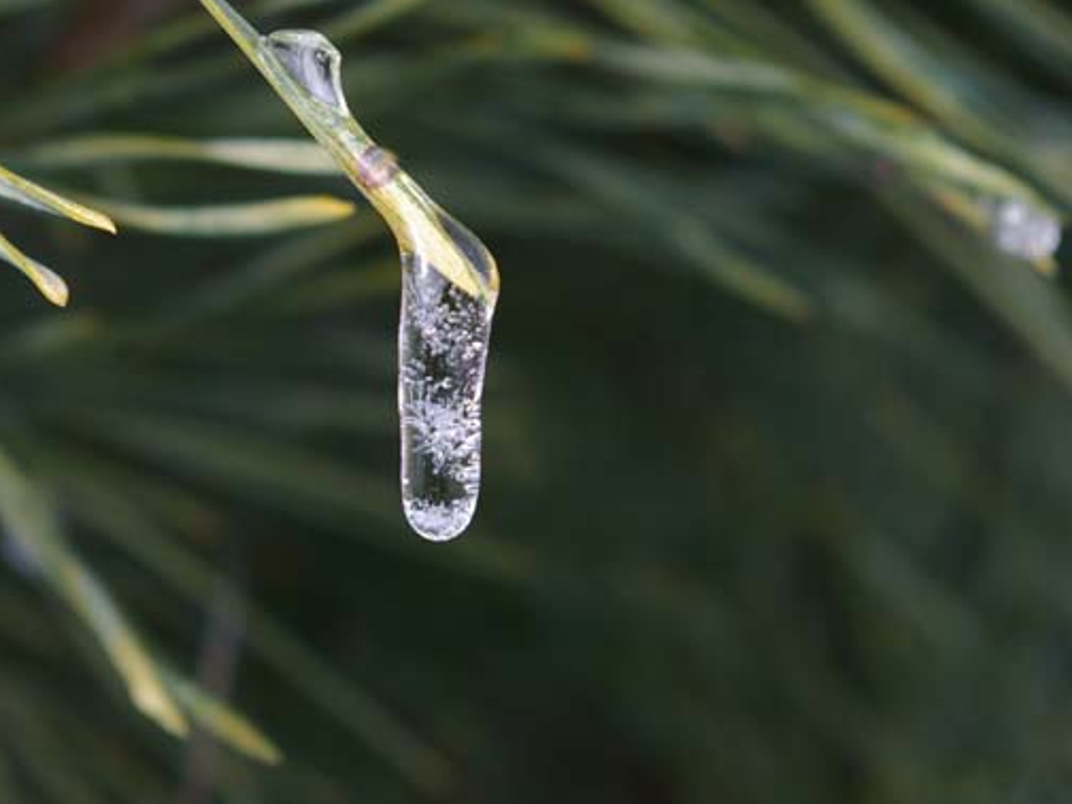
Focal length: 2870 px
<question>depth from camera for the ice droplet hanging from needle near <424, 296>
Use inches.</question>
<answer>approx. 5.0 in</answer>
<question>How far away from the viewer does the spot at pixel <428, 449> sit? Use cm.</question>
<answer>approx. 13.5 cm</answer>
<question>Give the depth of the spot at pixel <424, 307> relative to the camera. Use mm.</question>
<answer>approx. 128 mm</answer>
